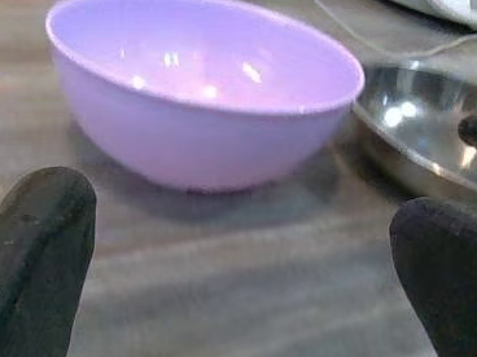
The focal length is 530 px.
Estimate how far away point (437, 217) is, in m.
0.092
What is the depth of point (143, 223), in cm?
22.0
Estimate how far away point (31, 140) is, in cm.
25.8
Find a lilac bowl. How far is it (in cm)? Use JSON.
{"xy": [204, 84], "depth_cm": 29.8}
